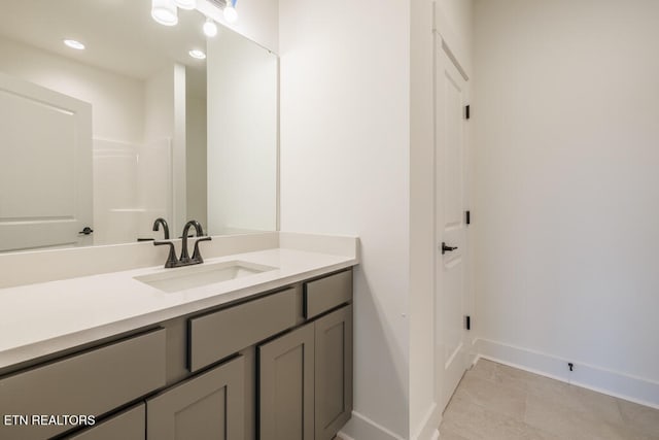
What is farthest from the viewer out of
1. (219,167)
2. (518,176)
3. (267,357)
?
(518,176)

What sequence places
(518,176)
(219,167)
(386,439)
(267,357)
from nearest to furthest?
(267,357)
(386,439)
(219,167)
(518,176)

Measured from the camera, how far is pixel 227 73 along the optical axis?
1.60 m

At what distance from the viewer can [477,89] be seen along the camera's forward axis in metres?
2.20

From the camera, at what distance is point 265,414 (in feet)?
3.17

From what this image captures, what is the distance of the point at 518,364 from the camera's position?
6.72 ft

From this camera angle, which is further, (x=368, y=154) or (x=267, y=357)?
(x=368, y=154)

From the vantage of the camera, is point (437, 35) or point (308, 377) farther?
point (437, 35)

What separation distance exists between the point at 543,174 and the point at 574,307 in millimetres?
908

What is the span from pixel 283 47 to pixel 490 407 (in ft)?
8.15

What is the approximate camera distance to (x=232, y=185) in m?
1.66

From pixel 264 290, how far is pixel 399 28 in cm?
125

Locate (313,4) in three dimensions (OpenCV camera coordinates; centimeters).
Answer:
(-9, -121, 159)

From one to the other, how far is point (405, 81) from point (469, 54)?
1263 mm

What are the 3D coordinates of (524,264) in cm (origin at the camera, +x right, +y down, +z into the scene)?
(141, 32, 204)

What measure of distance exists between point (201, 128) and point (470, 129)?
1848mm

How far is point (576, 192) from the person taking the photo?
185 centimetres

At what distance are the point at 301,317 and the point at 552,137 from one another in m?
2.04

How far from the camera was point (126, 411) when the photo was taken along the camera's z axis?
653mm

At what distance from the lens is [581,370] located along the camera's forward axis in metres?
1.83

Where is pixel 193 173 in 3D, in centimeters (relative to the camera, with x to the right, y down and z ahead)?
(-69, -24, 144)

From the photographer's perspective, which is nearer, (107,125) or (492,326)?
(107,125)

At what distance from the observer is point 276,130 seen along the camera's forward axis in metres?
1.77
